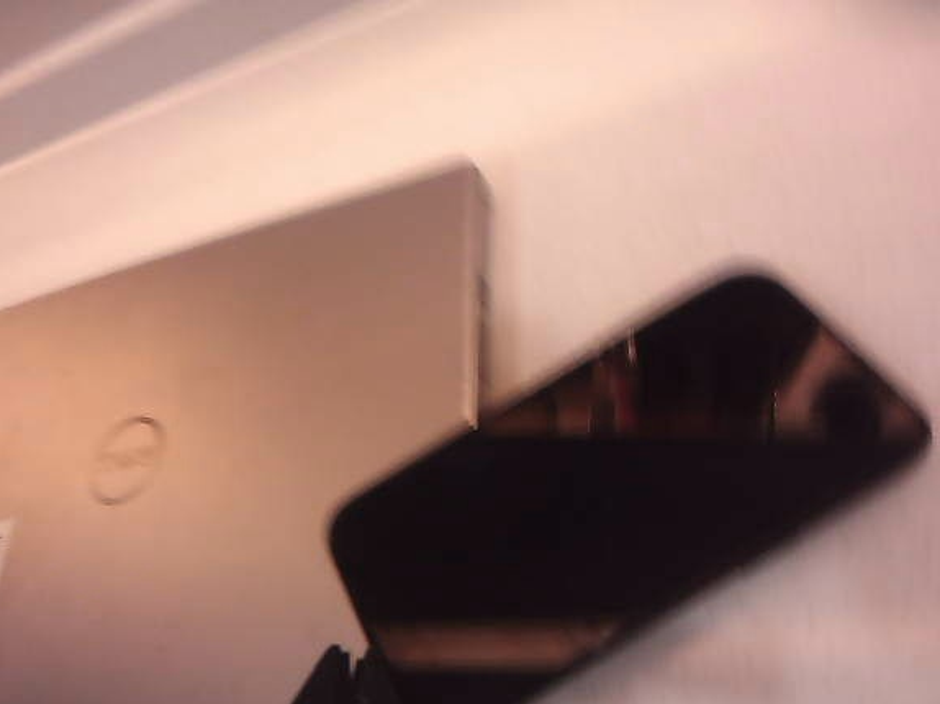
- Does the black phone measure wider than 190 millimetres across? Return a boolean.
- false
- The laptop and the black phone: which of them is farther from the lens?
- the laptop
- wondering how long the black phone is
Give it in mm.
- 166 millimetres
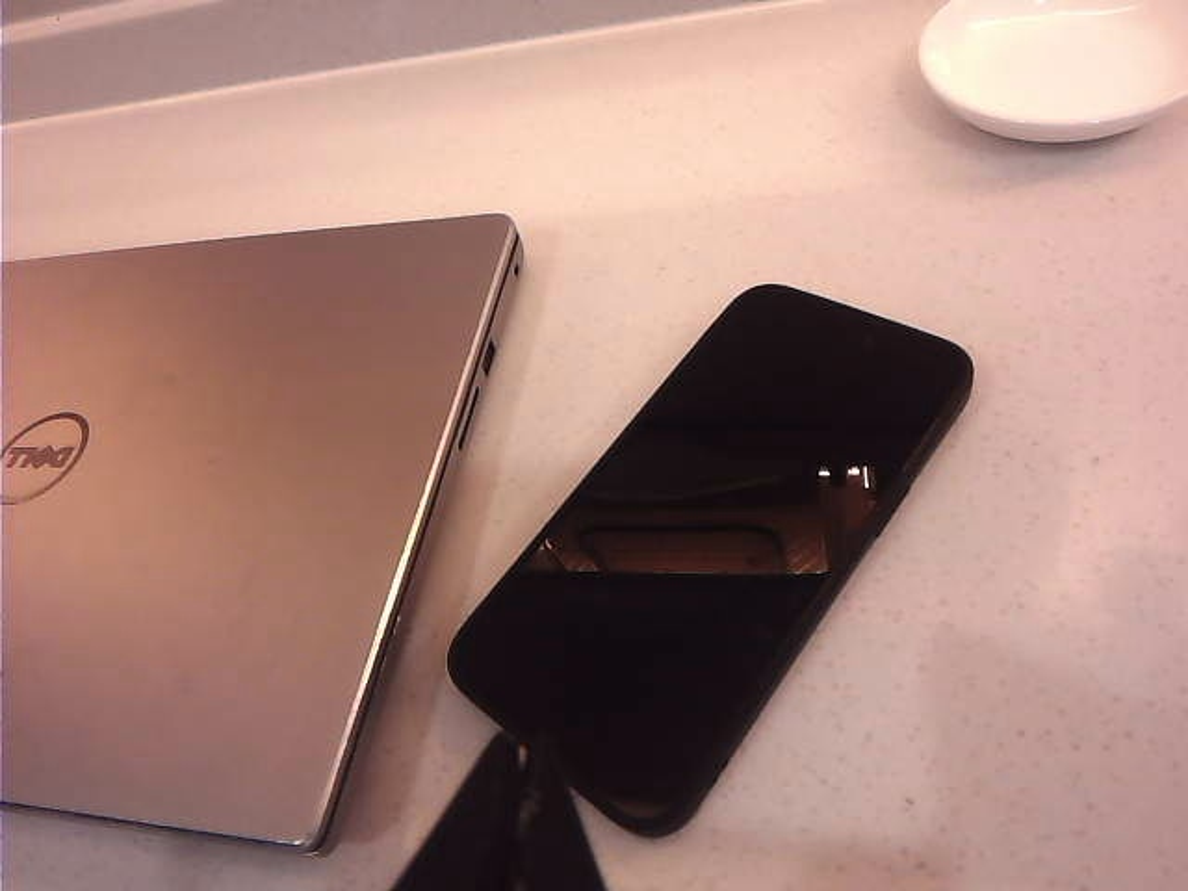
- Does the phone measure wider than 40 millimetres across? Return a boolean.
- true
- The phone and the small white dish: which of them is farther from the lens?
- the small white dish
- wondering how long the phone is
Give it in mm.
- 161 millimetres
